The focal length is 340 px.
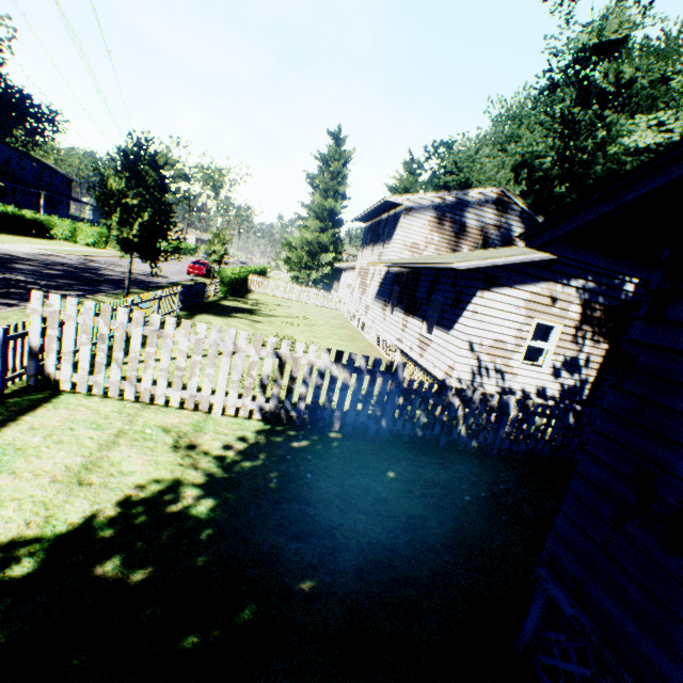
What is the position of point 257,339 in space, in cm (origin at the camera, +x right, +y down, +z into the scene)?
(-174, -3, 709)

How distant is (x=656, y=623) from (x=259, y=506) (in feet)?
14.3

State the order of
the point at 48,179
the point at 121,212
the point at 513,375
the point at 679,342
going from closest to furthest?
the point at 679,342 < the point at 513,375 < the point at 121,212 < the point at 48,179

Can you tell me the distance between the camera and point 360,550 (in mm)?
4656

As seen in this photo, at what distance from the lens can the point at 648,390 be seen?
299cm

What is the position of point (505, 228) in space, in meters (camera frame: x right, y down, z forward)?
(9.65, -6.63, 20.12)

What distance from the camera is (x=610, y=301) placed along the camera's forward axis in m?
10.8

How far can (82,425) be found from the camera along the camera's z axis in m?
5.94

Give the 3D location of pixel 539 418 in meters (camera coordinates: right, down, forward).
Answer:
(4.97, 1.94, 8.57)

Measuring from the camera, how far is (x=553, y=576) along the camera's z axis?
138 inches

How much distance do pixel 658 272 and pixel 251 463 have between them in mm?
5994

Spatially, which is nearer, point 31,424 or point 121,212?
point 31,424

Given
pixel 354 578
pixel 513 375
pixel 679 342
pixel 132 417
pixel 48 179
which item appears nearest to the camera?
pixel 679 342

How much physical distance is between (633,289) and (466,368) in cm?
593

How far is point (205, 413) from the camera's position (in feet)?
24.2

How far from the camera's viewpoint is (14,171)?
166 feet

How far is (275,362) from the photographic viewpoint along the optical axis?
12219mm

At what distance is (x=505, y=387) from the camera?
11.0 meters

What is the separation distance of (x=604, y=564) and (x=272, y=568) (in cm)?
341

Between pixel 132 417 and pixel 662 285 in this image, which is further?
pixel 132 417

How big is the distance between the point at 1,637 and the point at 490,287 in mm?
11052

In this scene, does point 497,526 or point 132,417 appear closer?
point 497,526

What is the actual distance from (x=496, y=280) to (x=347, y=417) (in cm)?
616
